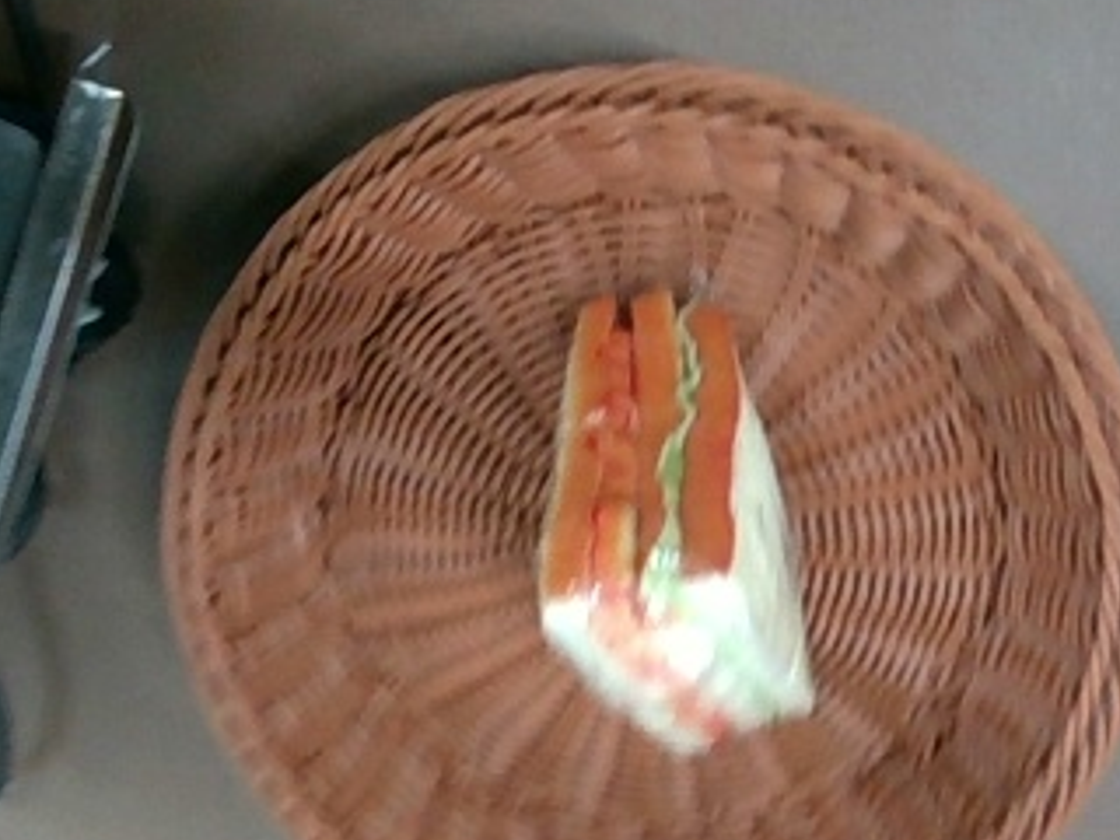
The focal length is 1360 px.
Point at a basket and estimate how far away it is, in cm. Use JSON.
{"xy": [365, 414], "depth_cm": 44.0}
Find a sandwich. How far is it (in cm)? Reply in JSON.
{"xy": [670, 579], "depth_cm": 31.4}
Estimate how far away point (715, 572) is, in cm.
31.1
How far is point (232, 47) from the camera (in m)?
0.42
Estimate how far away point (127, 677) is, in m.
0.49
